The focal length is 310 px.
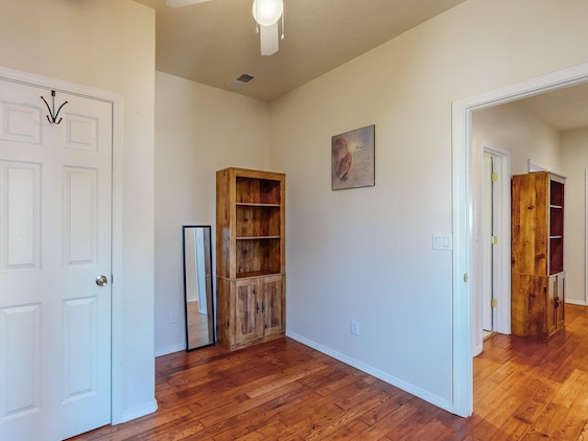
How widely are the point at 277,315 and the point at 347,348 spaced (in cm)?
94

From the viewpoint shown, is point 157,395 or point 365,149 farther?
point 365,149

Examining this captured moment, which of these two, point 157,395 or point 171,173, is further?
point 171,173

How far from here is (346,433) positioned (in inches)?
78.6

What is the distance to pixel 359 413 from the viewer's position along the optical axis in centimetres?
221

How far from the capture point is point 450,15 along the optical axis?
2264 mm

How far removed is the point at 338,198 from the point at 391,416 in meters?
1.85

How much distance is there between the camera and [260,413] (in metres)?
2.18

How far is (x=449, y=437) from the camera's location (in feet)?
6.50

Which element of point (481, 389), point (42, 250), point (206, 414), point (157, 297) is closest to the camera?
point (42, 250)

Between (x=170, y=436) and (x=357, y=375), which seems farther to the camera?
(x=357, y=375)

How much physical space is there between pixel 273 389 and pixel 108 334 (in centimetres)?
131

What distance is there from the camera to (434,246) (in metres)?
2.39

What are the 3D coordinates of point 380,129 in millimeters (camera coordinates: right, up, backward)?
(748, 795, -2759)

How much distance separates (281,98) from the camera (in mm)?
3849

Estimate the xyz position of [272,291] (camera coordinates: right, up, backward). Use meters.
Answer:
(-0.26, -0.81, -3.59)

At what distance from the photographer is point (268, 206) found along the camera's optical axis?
12.1ft

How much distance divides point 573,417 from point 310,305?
216 centimetres

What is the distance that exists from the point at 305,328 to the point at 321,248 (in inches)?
37.1

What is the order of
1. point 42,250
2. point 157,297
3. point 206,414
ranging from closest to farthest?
point 42,250 < point 206,414 < point 157,297

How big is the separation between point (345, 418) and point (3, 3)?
3.25 m

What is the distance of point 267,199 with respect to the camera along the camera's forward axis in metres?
3.83

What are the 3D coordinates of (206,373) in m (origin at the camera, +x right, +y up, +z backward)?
(-0.78, -1.36, -2.74)
